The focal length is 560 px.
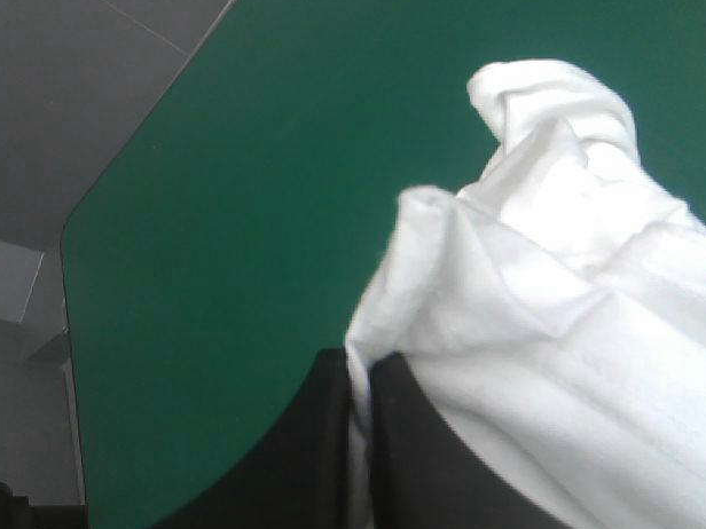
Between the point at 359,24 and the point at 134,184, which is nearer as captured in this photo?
the point at 359,24

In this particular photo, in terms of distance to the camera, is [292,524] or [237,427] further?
[237,427]

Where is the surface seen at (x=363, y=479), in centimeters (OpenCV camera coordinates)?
(0.2, 3.9, 10.5)

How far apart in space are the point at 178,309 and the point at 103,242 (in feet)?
0.546

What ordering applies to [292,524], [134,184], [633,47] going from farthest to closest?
1. [134,184]
2. [633,47]
3. [292,524]

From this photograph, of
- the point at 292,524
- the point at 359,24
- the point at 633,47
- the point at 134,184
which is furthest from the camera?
the point at 134,184

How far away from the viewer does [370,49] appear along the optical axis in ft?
1.208

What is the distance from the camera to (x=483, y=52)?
1.005 ft

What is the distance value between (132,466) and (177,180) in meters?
0.227

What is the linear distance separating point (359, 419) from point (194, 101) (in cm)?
46.1

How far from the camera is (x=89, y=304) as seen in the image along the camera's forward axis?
0.521m

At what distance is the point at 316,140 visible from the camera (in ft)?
1.236

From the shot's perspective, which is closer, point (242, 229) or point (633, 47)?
point (633, 47)

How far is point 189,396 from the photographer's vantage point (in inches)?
15.12

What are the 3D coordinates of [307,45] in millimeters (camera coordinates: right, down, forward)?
(-34, -163, 416)

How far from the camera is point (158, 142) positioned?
52.6cm

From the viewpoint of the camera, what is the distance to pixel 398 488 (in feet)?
0.237

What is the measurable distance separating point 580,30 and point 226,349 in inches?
10.87

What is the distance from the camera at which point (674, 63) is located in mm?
239

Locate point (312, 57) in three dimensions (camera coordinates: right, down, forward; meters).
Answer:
(-0.030, -0.151, 0.407)

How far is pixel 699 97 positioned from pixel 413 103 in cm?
14.8

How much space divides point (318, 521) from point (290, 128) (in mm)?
360

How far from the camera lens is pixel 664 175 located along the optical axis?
8.96 inches
